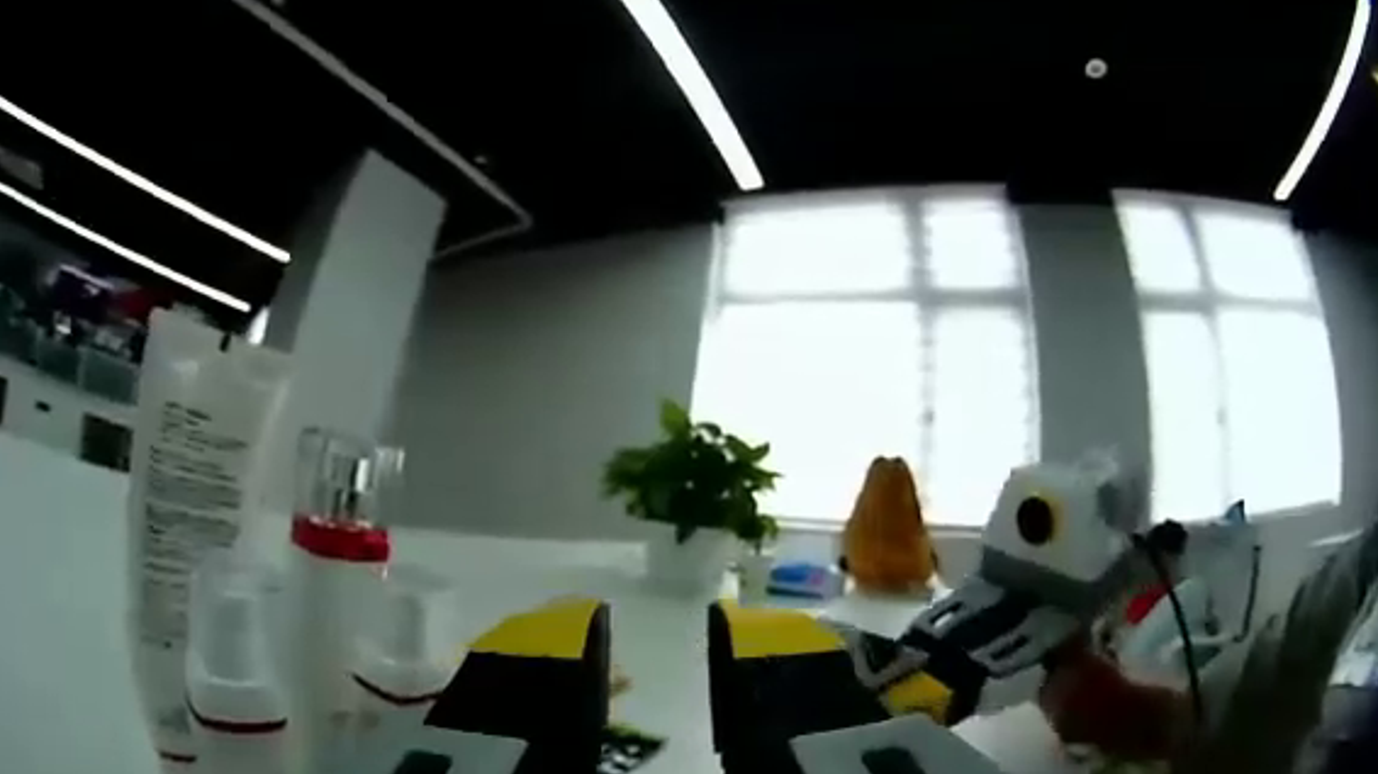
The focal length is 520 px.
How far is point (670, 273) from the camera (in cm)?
298.9
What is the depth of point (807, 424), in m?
2.437
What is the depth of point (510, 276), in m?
3.530
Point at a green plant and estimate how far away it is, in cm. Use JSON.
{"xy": [695, 480], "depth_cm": 97.2}
